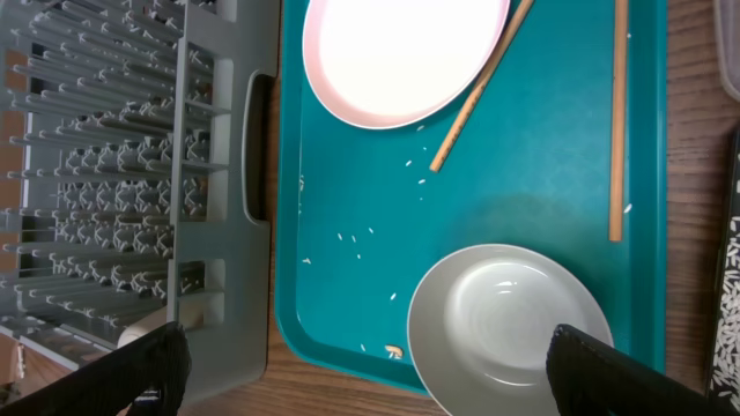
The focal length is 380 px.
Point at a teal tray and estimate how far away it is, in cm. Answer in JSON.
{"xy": [517, 191], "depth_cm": 26.7}
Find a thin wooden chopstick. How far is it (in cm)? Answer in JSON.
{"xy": [487, 73], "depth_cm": 27.9}
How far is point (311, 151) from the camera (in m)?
0.367
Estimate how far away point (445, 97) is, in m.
0.289
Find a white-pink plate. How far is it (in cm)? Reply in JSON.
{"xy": [397, 52], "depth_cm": 31.9}
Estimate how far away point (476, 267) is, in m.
0.268
